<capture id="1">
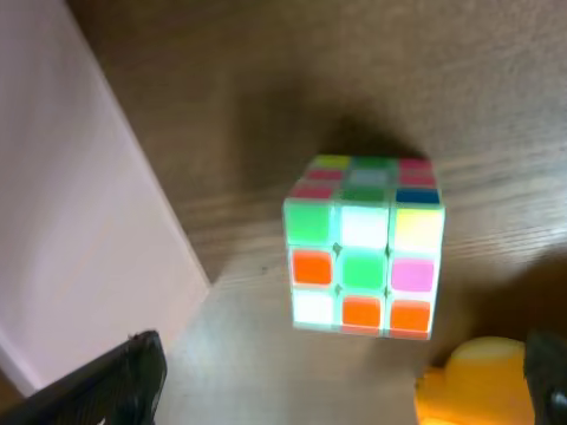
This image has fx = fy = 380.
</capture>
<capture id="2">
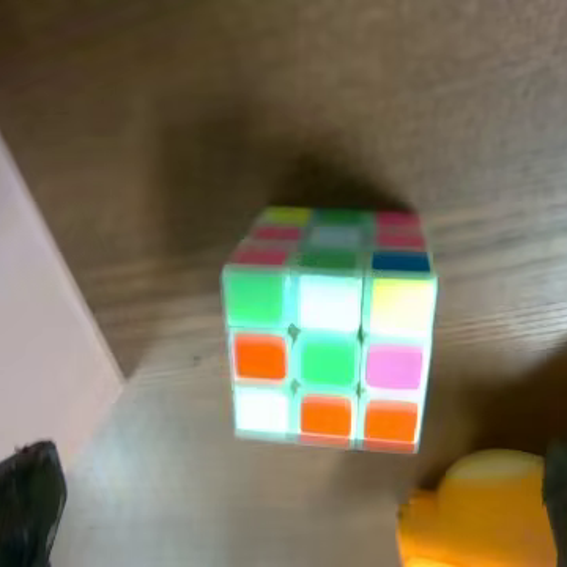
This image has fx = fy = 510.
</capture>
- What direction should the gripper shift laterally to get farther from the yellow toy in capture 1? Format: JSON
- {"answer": "left"}
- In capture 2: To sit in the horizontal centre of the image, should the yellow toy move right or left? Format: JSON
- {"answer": "left"}
